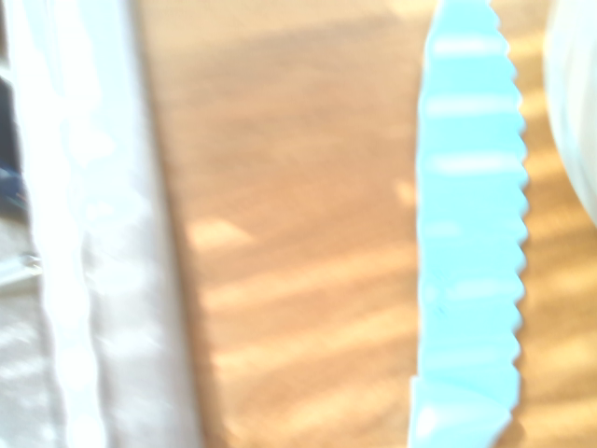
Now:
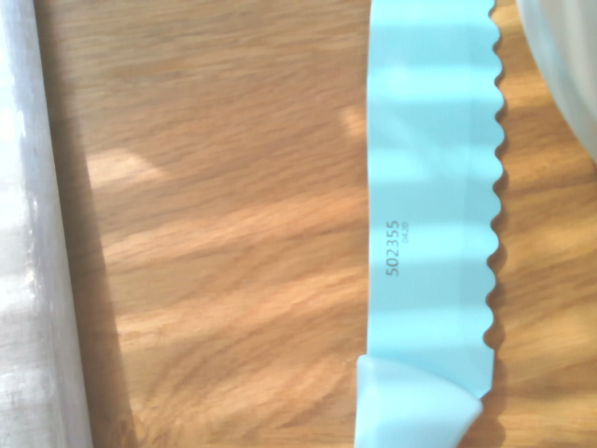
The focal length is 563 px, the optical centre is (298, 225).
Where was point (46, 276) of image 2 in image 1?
[168, 329]
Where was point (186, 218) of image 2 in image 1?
[271, 274]
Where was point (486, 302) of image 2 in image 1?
[512, 333]
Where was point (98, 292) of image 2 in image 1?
[204, 337]
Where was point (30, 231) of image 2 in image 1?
[153, 293]
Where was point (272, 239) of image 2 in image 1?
[342, 288]
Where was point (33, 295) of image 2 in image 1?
[159, 345]
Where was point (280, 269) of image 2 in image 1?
[349, 313]
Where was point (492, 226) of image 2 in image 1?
[517, 273]
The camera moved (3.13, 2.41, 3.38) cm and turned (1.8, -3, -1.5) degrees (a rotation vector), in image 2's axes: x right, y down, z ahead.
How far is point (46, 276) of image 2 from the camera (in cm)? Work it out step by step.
Same point in image 1: (168, 329)
Lens distortion: small
With the camera's turn undone = (168, 329) rotated by (-1.8, 3, 1.5) degrees = (195, 343)
Shift in x = 195 - 46 = 149 px
Pixels from centre = 195 - 298 = -103 px
Depth = (focal length * move right - pixels from centre * move ahead) / shift = (563 * 3.13 - (-103) * 3.38) / 149 = (1762.19 - (-348.14)) / 149 = 2110.33 / 149 = 14.2 cm
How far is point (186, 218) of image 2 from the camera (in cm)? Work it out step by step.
Same point in image 1: (271, 274)
Lens distortion: small
With the camera's turn undone = (271, 274) rotated by (-1.8, 3, 1.5) degrees = (299, 291)
Shift in x = 299 - 186 = 113 px
Pixels from centre = 299 - 298 = 1 px
Depth = (focal length * move right - pixels from centre * move ahead) / shift = (563 * 3.13 - 1 * 3.38) / 113 = (1762.19 - 3.38) / 113 = 1758.81 / 113 = 15.6 cm
